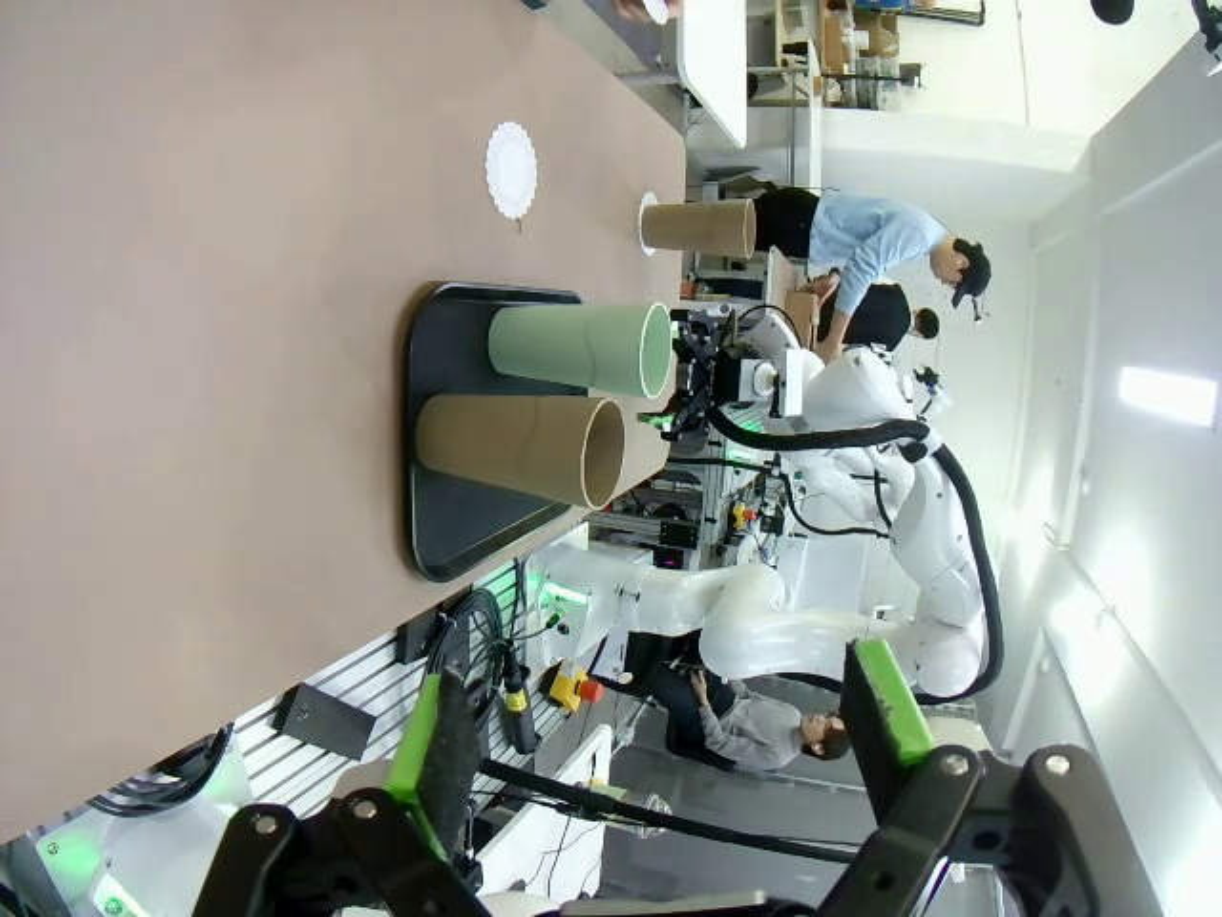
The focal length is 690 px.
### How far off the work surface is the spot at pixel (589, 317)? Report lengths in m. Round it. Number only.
0.11

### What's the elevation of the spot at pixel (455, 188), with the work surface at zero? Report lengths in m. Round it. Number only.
0.00

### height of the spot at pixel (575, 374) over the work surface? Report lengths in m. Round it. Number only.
0.10

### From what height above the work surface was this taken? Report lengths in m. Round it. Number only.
0.35

